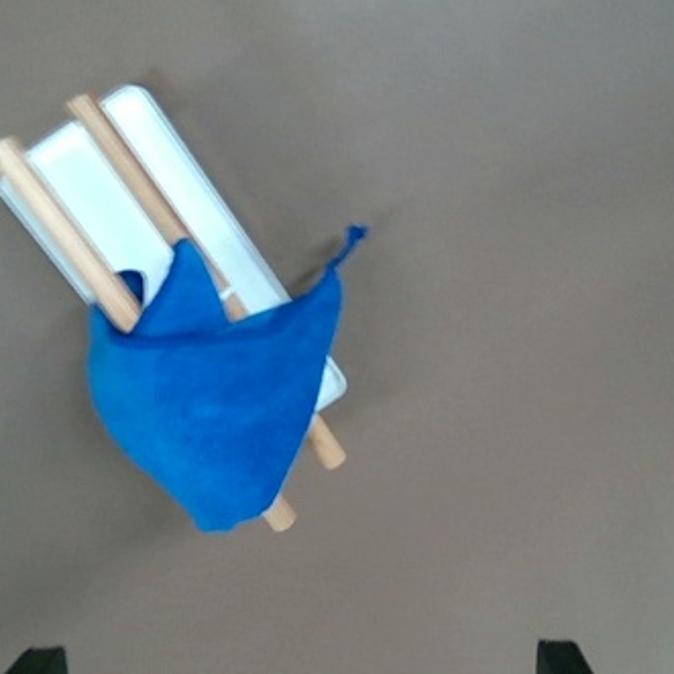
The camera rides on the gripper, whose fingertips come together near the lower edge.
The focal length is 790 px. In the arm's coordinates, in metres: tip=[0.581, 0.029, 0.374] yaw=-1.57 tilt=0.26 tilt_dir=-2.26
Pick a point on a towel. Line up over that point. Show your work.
Towel: pixel (212, 396)
Where the gripper would land: (238, 367)
Gap right in the picture ≈ -0.014 m
Gap up in the picture ≈ -0.012 m
Picture right, in the arm's axes = (cos(yaw), sin(yaw)) = (cos(-1.57), sin(-1.57)) = (0.001, -1.000)
Picture up, in the arm's axes = (-sin(yaw), cos(yaw)) = (1.000, 0.001)
Move = gap right × picture right + gap up × picture up = -0.014 × (0.001, -1.000) + (-0.012) × (1.000, 0.001) = (-0.012, 0.014) m
New position = tip + move = (0.581, 0.029) + (-0.012, 0.014) = (0.569, 0.043) m
Length of the move = √((-0.012)² + 0.014²) = 0.018 m
Lined up to begin with (within 0.02 m)? 0.018 < 0.02, so yes
